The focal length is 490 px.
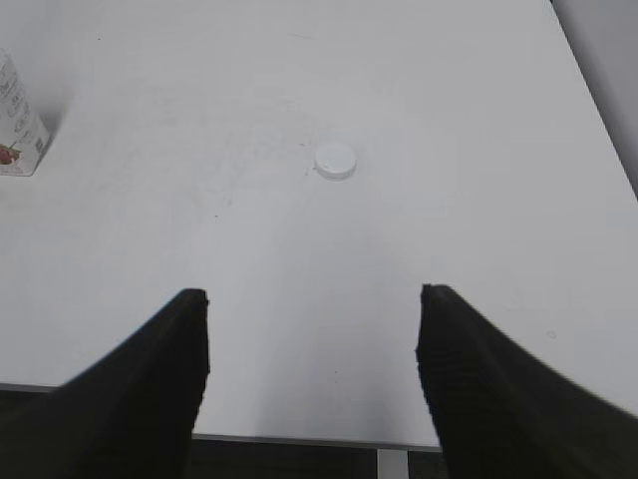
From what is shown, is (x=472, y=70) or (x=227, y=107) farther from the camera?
(x=472, y=70)

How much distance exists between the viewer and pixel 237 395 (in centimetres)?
34.1

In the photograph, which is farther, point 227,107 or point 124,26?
point 124,26

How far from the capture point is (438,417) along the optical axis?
108mm

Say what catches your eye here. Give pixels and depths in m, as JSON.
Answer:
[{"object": "bottle", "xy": [17, 124], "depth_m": 0.413}, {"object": "cap", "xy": [335, 159], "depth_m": 0.468}]

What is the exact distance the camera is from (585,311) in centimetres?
39.5

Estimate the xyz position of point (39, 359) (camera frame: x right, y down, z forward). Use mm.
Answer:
(-199, 97, 348)

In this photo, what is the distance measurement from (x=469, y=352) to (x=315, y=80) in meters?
0.49

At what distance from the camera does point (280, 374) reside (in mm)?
352

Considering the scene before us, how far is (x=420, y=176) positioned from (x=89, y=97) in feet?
1.13

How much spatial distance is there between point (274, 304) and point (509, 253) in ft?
0.68

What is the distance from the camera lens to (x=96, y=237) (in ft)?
1.34

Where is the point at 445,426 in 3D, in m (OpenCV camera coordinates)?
(0.026, 0.043, 0.104)

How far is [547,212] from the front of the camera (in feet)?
1.48

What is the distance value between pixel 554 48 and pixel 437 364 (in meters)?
0.60

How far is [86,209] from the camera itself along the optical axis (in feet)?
1.39

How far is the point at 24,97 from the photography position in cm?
41.7

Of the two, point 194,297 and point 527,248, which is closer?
point 194,297
